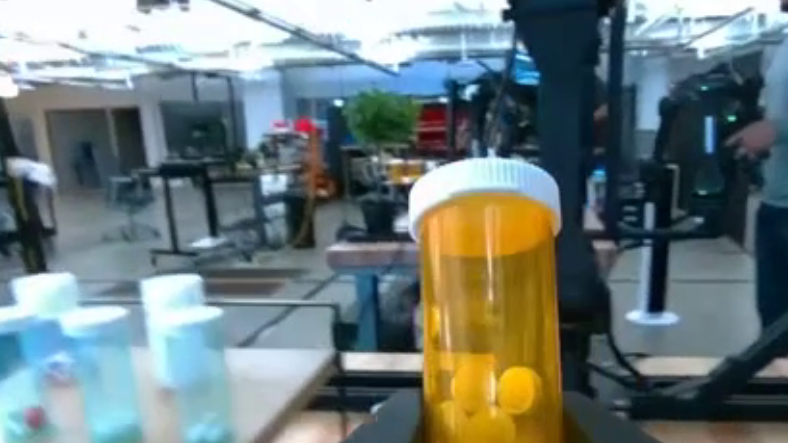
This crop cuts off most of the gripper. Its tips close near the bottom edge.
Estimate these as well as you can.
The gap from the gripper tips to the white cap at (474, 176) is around 4.2 centimeters.
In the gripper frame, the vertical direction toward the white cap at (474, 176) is up.
